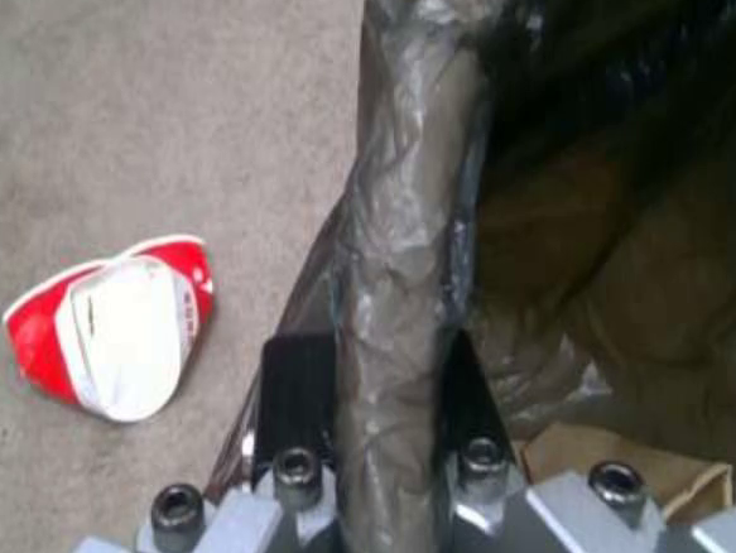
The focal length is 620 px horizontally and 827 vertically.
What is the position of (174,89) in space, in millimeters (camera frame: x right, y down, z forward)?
(-204, -149, 654)

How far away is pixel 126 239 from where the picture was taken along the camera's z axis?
533 mm

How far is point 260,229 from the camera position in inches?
22.07

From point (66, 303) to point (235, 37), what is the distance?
0.366m

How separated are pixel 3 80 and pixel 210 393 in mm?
380

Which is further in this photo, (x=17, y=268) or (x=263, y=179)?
(x=263, y=179)

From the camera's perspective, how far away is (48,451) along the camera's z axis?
1.397 feet

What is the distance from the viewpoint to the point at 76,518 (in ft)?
1.328

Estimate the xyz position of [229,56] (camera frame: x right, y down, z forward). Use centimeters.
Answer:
(-15.5, -18.5, 69.6)

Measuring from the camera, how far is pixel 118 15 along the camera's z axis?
2.350 feet

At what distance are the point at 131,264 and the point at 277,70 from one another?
290 mm

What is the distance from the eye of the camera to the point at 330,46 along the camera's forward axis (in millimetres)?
730

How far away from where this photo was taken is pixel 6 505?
400mm

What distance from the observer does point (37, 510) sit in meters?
0.403

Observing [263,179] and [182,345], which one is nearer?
[182,345]

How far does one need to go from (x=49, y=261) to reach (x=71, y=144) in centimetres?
12.2

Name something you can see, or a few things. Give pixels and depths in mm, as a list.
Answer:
- nearby cup [115,325]: 444 mm
